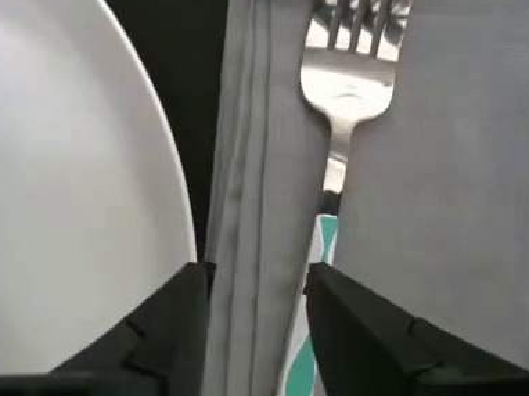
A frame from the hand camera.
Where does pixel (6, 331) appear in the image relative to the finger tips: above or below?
below
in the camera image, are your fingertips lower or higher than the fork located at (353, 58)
lower
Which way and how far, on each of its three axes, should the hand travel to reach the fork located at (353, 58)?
2.9 centimeters right; 5.0 centimeters up; 4.9 centimeters forward
